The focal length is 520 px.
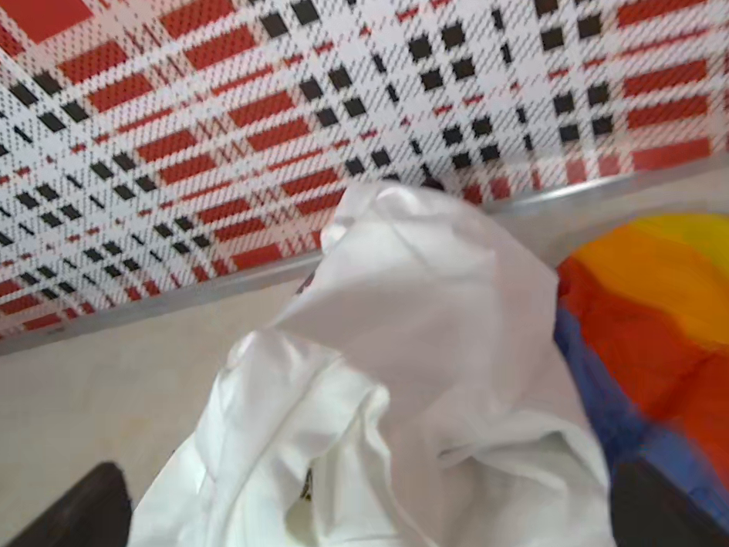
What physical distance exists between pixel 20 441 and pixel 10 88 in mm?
372

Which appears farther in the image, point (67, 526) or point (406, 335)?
point (406, 335)

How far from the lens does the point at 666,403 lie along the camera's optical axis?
30.2 centimetres

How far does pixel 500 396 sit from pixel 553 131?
0.34 metres

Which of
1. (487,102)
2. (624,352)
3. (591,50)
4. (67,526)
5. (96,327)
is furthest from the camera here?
(96,327)

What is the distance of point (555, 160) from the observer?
520 millimetres

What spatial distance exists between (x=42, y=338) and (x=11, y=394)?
96mm

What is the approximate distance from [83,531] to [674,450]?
0.28 metres

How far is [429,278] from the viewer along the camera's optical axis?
0.31 meters

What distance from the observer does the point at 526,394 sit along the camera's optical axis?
25.6 centimetres

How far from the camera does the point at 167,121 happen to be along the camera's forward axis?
0.51 meters

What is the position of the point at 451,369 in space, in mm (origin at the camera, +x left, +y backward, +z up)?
(-43, -258, -42)

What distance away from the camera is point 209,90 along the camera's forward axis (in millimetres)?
480

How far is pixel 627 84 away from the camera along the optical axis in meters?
0.45

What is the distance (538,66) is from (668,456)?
31.2 centimetres

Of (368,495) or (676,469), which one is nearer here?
(368,495)

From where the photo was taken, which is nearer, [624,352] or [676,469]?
[676,469]

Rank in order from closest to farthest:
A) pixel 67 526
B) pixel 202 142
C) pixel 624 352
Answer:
pixel 67 526
pixel 624 352
pixel 202 142

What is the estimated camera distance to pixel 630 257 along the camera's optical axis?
1.215 ft

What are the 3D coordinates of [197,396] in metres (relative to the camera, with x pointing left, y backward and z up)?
(0.167, -0.548, -0.112)

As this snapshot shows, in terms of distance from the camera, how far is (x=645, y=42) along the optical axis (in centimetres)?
41.7

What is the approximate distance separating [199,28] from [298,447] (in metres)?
0.36

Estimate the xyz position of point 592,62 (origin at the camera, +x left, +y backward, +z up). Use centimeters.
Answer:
(-20.2, -43.6, 17.6)
